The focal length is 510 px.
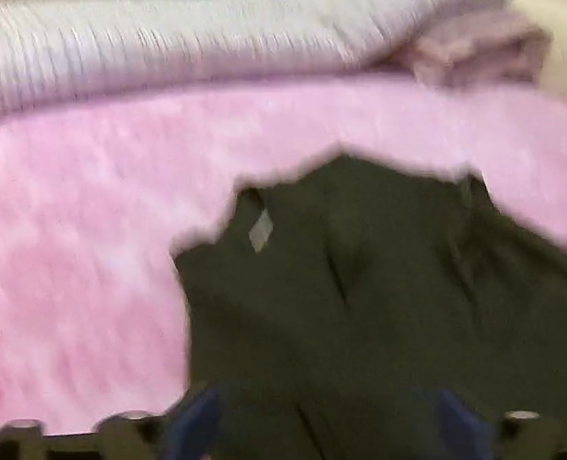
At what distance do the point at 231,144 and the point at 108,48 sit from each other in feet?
0.997

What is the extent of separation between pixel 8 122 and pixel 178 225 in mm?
411

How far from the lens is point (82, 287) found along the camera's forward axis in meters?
0.394

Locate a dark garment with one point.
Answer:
[409, 311]

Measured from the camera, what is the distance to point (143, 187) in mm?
561

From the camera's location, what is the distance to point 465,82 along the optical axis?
1119mm

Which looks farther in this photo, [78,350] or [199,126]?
[199,126]

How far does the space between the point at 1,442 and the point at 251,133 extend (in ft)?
2.176

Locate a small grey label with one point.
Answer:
(262, 232)

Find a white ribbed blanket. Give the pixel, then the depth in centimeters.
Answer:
[135,44], 80.4 centimeters

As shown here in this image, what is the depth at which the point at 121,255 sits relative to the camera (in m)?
0.443

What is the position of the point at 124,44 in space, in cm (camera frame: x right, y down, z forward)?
(-26.9, -31.3, 79.3)

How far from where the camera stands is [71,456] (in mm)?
83

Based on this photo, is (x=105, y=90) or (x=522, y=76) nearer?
(x=105, y=90)

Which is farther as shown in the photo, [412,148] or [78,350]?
[412,148]

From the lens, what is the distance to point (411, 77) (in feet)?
3.730

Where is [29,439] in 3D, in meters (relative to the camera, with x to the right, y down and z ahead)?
(-0.050, 0.039, 0.085)

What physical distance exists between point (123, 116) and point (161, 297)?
0.436 metres

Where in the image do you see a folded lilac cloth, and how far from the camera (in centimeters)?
(478, 44), 108.3 centimeters

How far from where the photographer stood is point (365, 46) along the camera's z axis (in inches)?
40.87

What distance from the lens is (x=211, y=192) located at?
56.8cm
